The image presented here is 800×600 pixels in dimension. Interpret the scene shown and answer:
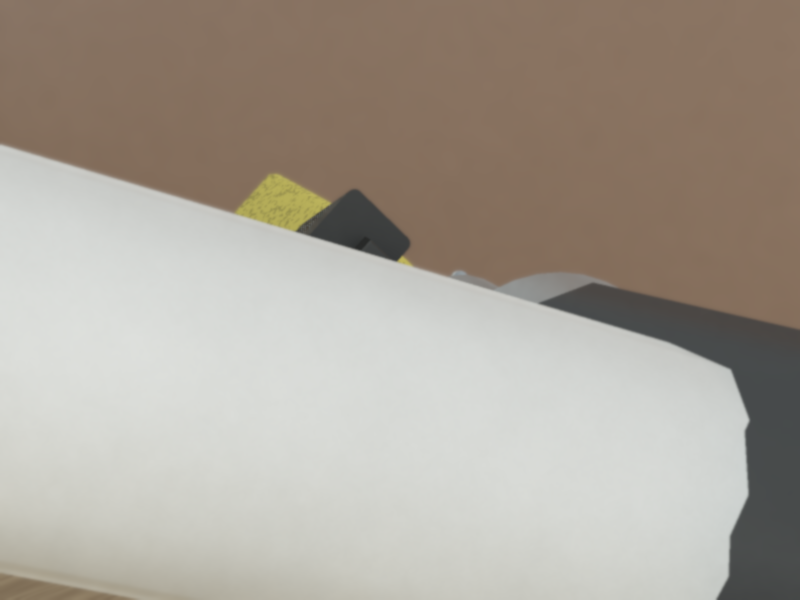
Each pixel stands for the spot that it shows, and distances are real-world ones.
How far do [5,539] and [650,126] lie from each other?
2794 millimetres

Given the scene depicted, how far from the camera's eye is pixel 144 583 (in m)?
0.375

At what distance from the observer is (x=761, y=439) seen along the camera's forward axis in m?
0.420

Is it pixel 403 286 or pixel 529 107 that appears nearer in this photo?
pixel 403 286

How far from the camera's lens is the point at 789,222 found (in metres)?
2.927

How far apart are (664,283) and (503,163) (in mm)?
375

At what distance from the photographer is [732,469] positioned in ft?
1.367

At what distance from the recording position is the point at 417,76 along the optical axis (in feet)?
11.490

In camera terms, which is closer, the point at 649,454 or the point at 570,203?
the point at 649,454

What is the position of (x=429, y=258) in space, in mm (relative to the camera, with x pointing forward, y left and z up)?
(3554, -48, 68)

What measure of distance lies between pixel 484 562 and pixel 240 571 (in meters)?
0.046

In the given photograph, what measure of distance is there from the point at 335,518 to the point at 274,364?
3.0 cm

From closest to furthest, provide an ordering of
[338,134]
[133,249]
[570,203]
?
1. [133,249]
2. [570,203]
3. [338,134]

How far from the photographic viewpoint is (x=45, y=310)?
1.130 feet

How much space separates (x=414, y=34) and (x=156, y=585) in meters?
3.152

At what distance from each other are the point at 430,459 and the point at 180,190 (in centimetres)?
376.8

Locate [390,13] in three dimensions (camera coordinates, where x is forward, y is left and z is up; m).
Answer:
(3.531, 0.015, 0.467)

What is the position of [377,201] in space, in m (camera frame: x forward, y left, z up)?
(3.639, 0.038, 0.165)

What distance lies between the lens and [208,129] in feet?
13.150

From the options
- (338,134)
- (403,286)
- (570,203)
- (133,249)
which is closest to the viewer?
(133,249)

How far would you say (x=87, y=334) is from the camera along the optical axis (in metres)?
0.348

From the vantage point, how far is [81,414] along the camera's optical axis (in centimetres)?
34.8

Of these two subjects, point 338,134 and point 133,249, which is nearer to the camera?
point 133,249
